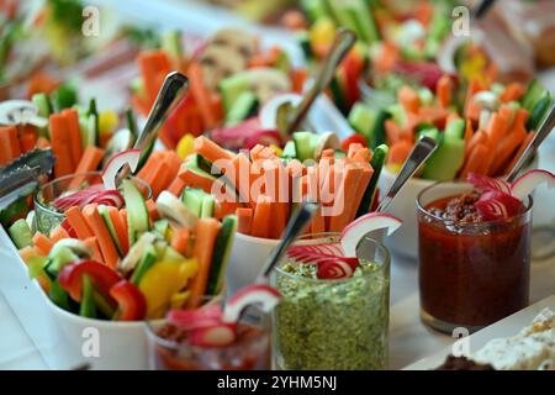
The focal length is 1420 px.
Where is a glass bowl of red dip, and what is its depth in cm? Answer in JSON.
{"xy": [470, 259], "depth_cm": 95.0}
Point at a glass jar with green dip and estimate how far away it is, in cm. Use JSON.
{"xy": [333, 312], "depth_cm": 86.7}
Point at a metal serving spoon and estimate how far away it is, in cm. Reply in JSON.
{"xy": [158, 116], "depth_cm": 102.5}
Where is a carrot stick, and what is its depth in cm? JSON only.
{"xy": [202, 258], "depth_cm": 87.2}
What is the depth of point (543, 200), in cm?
113.1
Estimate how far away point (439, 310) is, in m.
0.97
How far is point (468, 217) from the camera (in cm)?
95.7
